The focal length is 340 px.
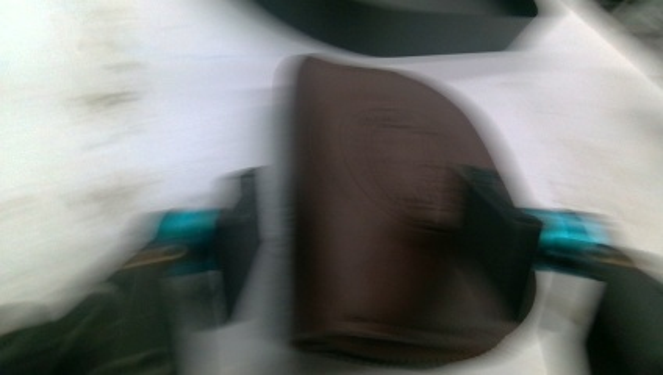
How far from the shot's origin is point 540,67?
0.266 metres

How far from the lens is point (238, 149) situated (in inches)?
4.87

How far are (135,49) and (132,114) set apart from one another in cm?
3.3

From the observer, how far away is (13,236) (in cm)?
8.6

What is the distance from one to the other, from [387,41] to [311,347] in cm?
15.8

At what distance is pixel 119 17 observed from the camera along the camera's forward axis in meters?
0.136

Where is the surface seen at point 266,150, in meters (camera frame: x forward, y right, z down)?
(0.119, -0.023, -0.013)

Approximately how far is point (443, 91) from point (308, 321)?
6.18 inches

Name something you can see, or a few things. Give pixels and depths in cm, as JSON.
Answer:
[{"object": "pouch", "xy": [383, 211], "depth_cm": 10.7}]

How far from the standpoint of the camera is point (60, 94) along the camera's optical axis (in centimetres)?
11.0

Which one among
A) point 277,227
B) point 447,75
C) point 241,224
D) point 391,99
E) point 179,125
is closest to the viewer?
point 241,224

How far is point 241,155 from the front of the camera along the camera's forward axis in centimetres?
12.0

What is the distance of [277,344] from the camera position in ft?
0.268

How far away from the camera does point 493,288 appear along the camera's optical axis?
0.082m

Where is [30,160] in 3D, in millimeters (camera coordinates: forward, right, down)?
(96, -86, -8)

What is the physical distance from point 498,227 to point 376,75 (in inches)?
4.49

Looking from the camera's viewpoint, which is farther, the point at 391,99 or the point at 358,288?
the point at 391,99
